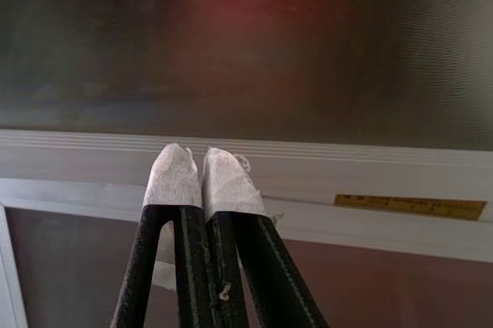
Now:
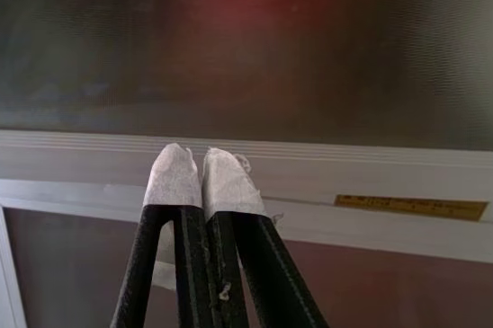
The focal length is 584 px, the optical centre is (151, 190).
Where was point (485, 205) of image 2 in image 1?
[483, 204]
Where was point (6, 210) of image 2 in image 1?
[8, 210]
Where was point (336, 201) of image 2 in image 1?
[335, 201]
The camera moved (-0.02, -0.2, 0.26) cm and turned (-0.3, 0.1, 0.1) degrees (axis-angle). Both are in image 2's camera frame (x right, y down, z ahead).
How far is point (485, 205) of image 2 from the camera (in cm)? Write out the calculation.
Match in image 1: (483, 204)
Lens distortion: small
With the camera's turn undone = (483, 204) rotated by (0.3, -0.1, -0.1) degrees = (482, 200)
Disparity in y = 200 - 205 = -5 px, too small to triangulate
Depth: about 33.7 cm
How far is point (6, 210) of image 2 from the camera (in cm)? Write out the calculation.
Match in image 1: (8, 210)
Lens distortion: small
With the camera's turn undone = (8, 210) rotated by (0.3, -0.1, -0.1) degrees = (7, 207)
Disparity in y = 207 - 210 = -3 px, too small to triangulate
Depth: about 41.5 cm
